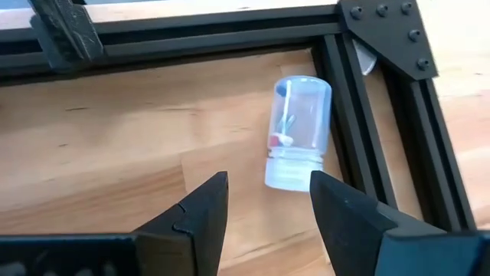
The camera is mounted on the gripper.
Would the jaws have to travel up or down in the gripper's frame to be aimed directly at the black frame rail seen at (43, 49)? Move up.
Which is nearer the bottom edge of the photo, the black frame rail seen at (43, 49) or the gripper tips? The gripper tips are nearer the bottom of the photo than the black frame rail seen at (43, 49).
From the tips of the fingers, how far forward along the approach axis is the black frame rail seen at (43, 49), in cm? The black frame rail seen at (43, 49): 2.6cm.
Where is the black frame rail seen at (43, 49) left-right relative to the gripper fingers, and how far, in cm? Approximately 10.7cm left.
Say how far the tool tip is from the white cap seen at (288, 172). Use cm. I'd put it at 3.4cm.
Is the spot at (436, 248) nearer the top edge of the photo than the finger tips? No.
